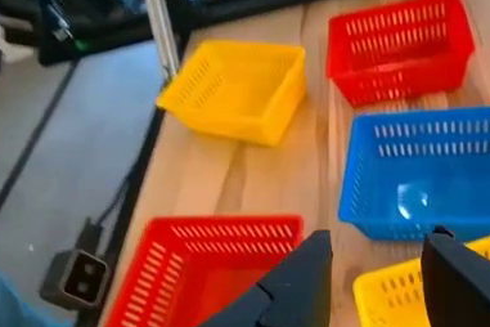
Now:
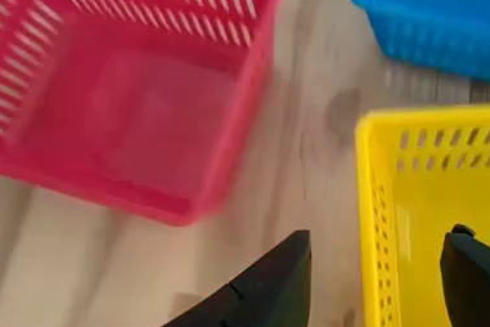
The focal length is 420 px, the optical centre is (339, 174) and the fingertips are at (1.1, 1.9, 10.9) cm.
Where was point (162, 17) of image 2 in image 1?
[240, 247]
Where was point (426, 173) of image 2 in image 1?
[407, 305]
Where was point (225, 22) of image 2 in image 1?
[276, 243]
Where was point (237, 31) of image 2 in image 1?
[283, 246]
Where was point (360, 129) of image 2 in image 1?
[355, 284]
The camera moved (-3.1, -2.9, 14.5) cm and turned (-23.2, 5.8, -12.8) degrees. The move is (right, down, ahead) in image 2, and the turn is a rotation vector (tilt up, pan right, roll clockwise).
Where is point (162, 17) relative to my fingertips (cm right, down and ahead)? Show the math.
Same point in image 1: (240, 247)
Lens distortion: small
With the camera's turn undone = (240, 247) rotated by (23.2, -5.8, 12.8) degrees = (196, 45)
Parallax in x = 196 - 162 = 34 px
Pixels from centre = 196 - 339 = -143 px
Depth = (focal length * move right - pixels from centre * move ahead) / parallax = (420 * (-3.1) - (-143) * 14.5) / 34 = (-1302 - (-2073.5)) / 34 = 771.5 / 34 = 22.7 cm
Right of the camera ~ -9.6 cm
Down from the camera ~ -8.6 cm
Offset = (right, down, depth) - fingertips = (-9.6, -8.6, 22.7) - (1.1, 1.9, 10.9) = (-10.7, -10.5, 11.8) cm
Between the fingers? no
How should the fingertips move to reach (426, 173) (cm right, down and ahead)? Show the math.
Same point in image 1: (407, 305)
Lens distortion: small
With the camera's turn undone = (407, 305) rotated by (23.2, -5.8, 12.8) degrees = (351, 138)
Parallax in x = 351 - 426 = -75 px
Pixels from centre = 351 - 339 = 12 px
Depth = (focal length * move right - pixels from centre * move ahead) / parallax = (420 * (-3.1) - 12 * 14.5) / (-75) = (-1302 - 174) / (-75) = -1476 / (-75) = 19.7 cm
Right of the camera = (x - centre x) * depth / focal length = (426 - 339) * 19.7 / 420 = 4.1 cm
Down from the camera = (y - centre y) * depth / focal length = (173 - 174) * 19.7 / 420 = 0.0 cm
Offset = (right, down, depth) - fingertips = (4.1, 0.0, 19.7) - (1.1, 1.9, 10.9) = (3.0, -1.9, 8.8) cm
Between the fingers? no
